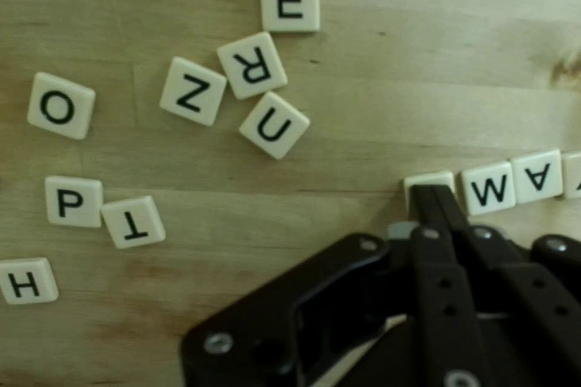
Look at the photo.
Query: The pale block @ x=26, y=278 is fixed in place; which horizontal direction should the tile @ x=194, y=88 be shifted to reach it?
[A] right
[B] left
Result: B
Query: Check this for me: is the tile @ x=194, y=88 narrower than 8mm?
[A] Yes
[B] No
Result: B
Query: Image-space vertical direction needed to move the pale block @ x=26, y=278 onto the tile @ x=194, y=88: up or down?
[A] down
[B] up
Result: B
